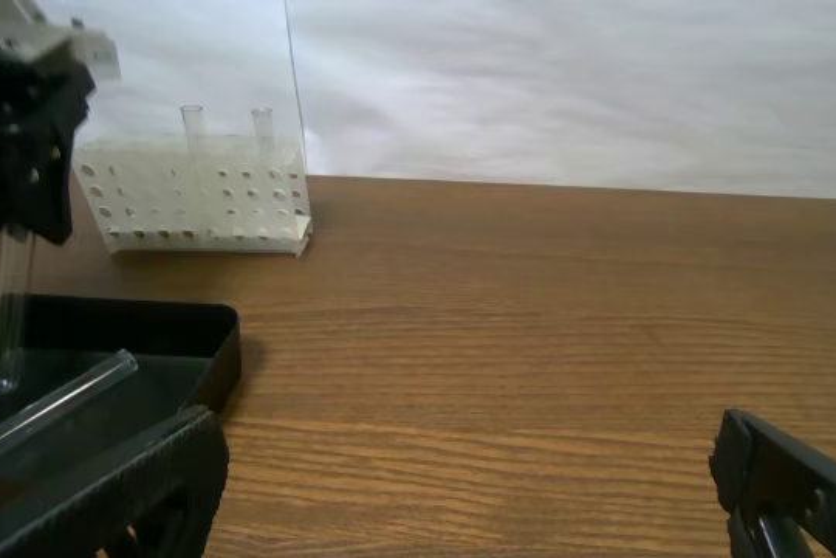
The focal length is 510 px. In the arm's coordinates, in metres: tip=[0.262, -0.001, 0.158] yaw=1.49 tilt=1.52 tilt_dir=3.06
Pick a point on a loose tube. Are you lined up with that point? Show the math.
Loose tube: pixel (61, 399)
Going straight down, the gripper lands: below the image
Offset right in the image ≈ -0.249 m
Offset up in the image ≈ 0.153 m
Image right, in the arm's axes = (cos(yaw), sin(yaw)) = (cos(1.49), sin(1.49)) = (0.081, 0.997)
Image up, in the arm's axes = (-sin(yaw), cos(yaw)) = (-0.997, 0.081)
Move = offset right * image right + offset up * image up = -0.249 * (0.081, 0.997) + 0.153 * (-0.997, 0.081) = (-0.173, -0.236) m
Target = tip + move = (0.262, -0.001) + (-0.173, -0.236) = (0.089, -0.237) m
Length of the move = sqrt((-0.173)^2 + (-0.236)^2) = 0.293 m
Lined up (within 0.02 m)? 0.293 >= 0.02, so no
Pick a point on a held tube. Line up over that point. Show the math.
Held tube: pixel (6, 310)
Going straight down, the gripper lands: below the image
Offset right in the image ≈ -0.279 m
Offset up in the image ≈ 0.175 m
Image right, in the arm's axes = (cos(yaw), sin(yaw)) = (cos(1.49), sin(1.49)) = (0.081, 0.997)
Image up, in the arm's axes = (-sin(yaw), cos(yaw)) = (-0.997, 0.081)
Move = offset right * image right + offset up * image up = -0.279 * (0.081, 0.997) + 0.175 * (-0.997, 0.081) = (-0.197, -0.264) m
Target = tip + move = (0.262, -0.001) + (-0.197, -0.264) = (0.065, -0.265) m
Length of the move = sqrt((-0.197)^2 + (-0.264)^2) = 0.329 m
Lined up before moving (within 0.02 m)? 0.329 >= 0.02, so no
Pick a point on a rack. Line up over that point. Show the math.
Rack: pixel (208, 202)
Going straight down, the gripper lands: below the image
Offset right in the image ≈ -0.231 m
Offset up in the image ≈ 0.337 m
Image right, in the arm's axes = (cos(yaw), sin(yaw)) = (cos(1.49), sin(1.49)) = (0.081, 0.997)
Image up, in the arm's axes = (-sin(yaw), cos(yaw)) = (-0.997, 0.081)
Move = offset right * image right + offset up * image up = -0.231 * (0.081, 0.997) + 0.337 * (-0.997, 0.081) = (-0.355, -0.203) m
Target = tip + move = (0.262, -0.001) + (-0.355, -0.203) = (-0.093, -0.204) m
Length of the move = sqrt((-0.355)^2 + (-0.203)^2) = 0.409 m
Lined up before moving (within 0.02 m)? 0.409 >= 0.02, so no
